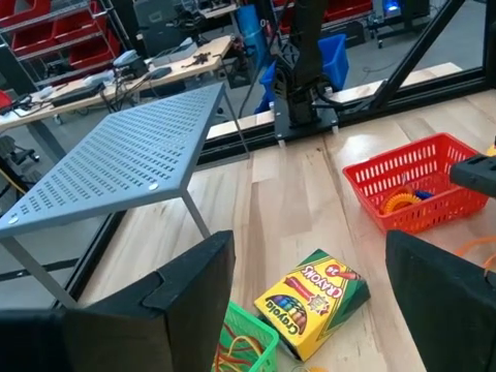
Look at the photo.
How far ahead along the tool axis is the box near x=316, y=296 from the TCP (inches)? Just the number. 7.1
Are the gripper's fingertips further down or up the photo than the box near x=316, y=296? Up
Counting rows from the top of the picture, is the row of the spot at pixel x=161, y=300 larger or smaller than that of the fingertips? Larger
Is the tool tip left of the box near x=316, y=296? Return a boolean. True
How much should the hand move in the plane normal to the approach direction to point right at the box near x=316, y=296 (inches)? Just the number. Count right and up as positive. 1.0, -6.3
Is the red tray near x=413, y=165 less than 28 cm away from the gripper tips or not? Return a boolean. False
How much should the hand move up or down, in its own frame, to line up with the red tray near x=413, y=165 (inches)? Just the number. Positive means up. -2.8
